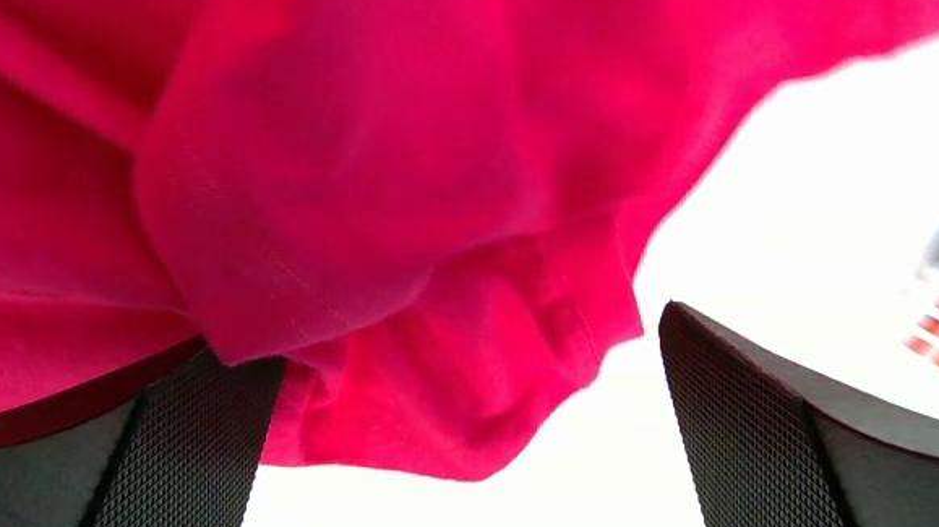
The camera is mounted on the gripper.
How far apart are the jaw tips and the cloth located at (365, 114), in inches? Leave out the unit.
2.2

